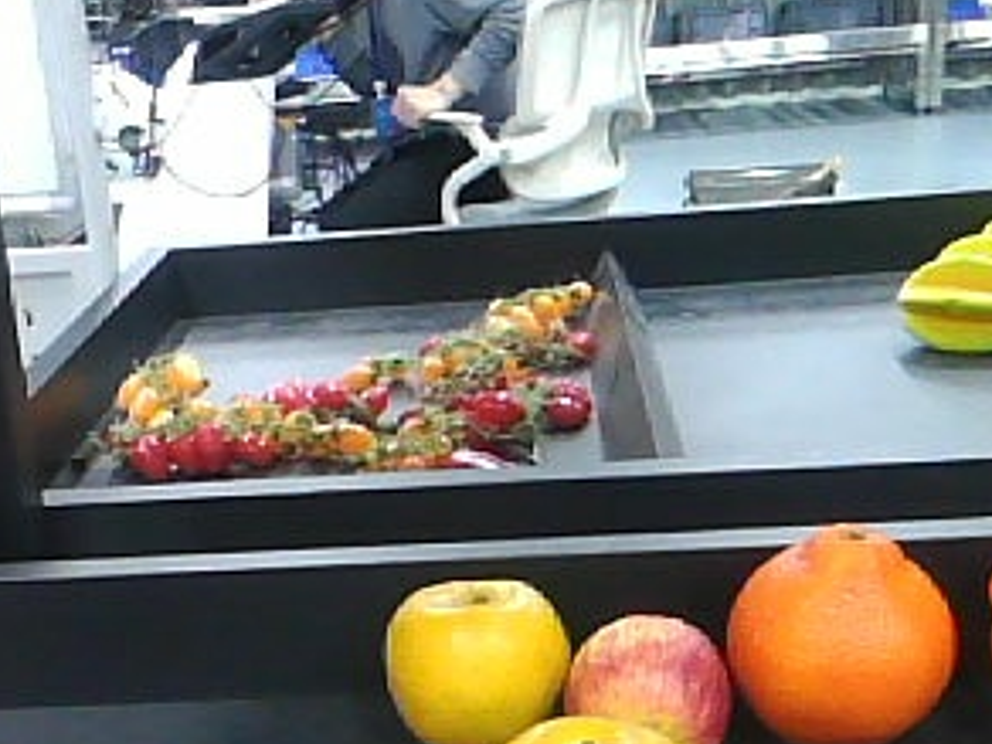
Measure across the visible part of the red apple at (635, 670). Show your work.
Physical size ~ 6.8 cm
Endpoints: (581, 649), (733, 709)
Apparent size = sqrt((733 - 581)**2 + (709 - 649)**2) = 163 px
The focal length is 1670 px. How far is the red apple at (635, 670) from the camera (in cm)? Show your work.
Depth = focal length * physical size / apparent size = 1670 * 6.8 / 163 = 69.7 cm
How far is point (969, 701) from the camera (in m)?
0.773
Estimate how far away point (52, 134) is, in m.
1.505
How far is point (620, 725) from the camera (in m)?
0.628
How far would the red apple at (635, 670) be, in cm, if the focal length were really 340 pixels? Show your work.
Depth = focal length * physical size / apparent size = 340 * 6.8 / 163 = 14.2 cm
